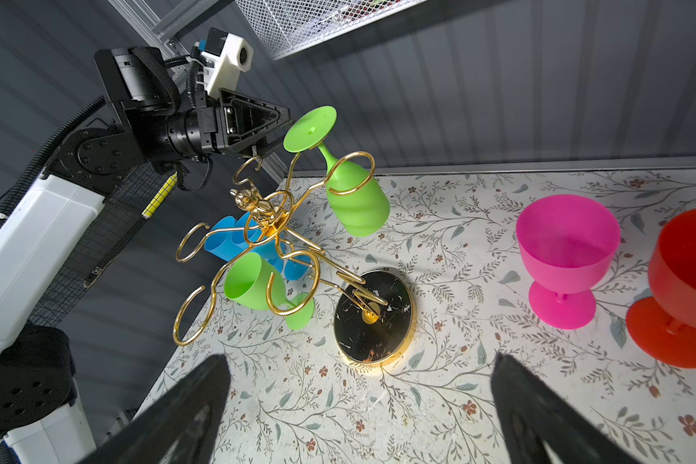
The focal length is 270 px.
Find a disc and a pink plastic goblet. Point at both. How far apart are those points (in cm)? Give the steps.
Disc: at (373, 343), depth ≈ 44.7 cm
Pink plastic goblet: at (567, 229), depth ≈ 31.1 cm
Offset in the image plane ≈ 28.3 cm
Depth offset = 44.7 - 31.1 = 13.6 cm
Distance = √(offset in the image plane² + depth offset²) = √(28.3² + 13.6²) = 31.4 cm
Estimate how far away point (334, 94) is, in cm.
61.5
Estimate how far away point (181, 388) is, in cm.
7.4
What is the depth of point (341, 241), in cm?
64.1
